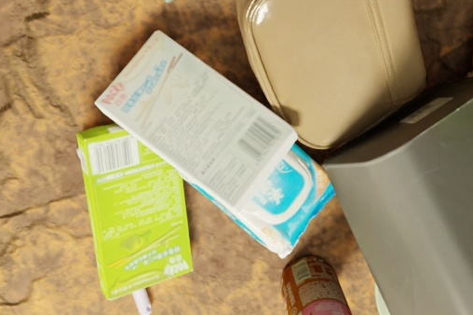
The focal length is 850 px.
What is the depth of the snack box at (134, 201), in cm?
77.5
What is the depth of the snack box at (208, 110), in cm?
72.9
